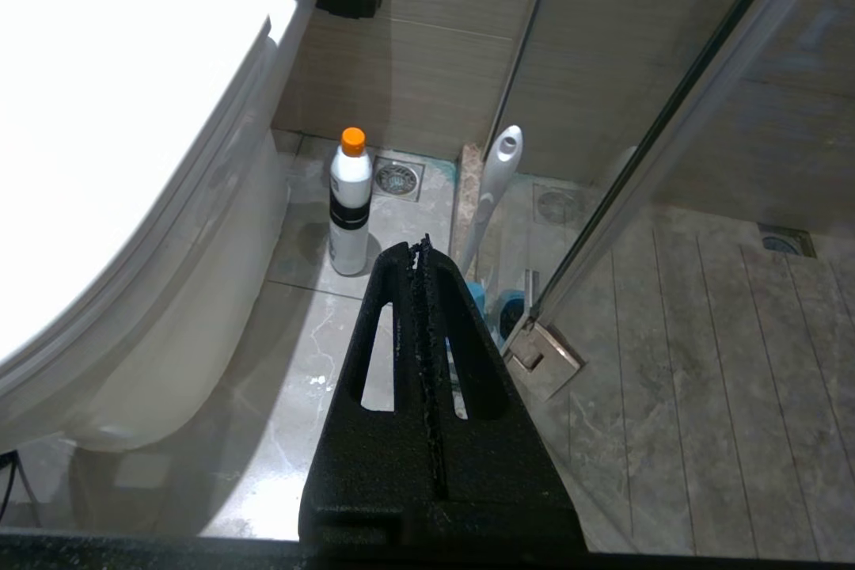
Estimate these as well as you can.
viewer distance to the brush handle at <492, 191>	0.462 meters.
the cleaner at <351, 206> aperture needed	0.058 meters.
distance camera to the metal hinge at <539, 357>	0.476 meters.
